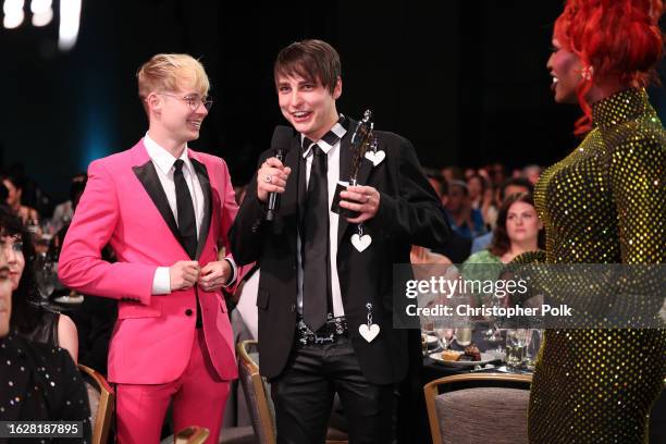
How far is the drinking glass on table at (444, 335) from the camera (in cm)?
344.5
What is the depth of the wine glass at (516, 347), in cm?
321.3
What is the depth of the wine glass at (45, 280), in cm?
467.2
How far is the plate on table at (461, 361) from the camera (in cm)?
326.7
